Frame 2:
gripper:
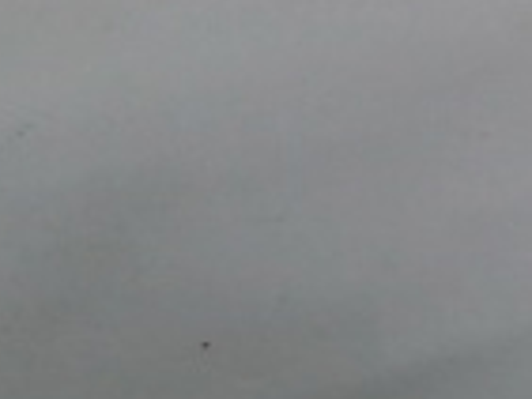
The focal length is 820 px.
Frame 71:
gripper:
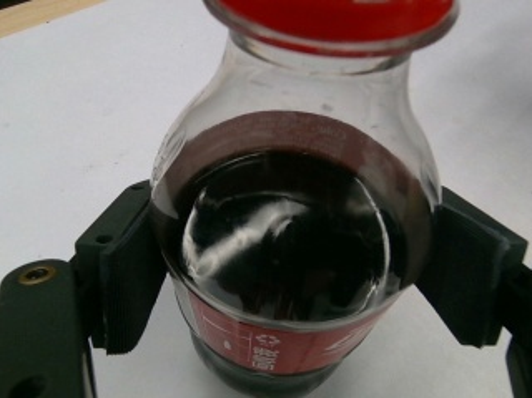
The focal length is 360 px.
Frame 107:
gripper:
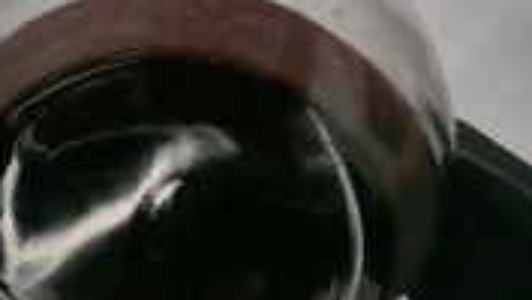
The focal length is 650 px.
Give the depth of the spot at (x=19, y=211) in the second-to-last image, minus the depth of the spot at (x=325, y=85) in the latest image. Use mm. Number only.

120

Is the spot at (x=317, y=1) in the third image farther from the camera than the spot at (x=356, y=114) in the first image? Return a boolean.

false

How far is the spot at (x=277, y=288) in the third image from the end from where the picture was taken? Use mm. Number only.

142

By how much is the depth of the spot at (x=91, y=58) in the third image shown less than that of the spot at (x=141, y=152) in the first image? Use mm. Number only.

85

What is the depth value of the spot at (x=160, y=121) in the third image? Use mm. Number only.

66

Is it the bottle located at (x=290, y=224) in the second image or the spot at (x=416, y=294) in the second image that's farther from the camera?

spot at (x=416, y=294) in the second image

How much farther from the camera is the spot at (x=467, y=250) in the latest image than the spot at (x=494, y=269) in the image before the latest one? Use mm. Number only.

21

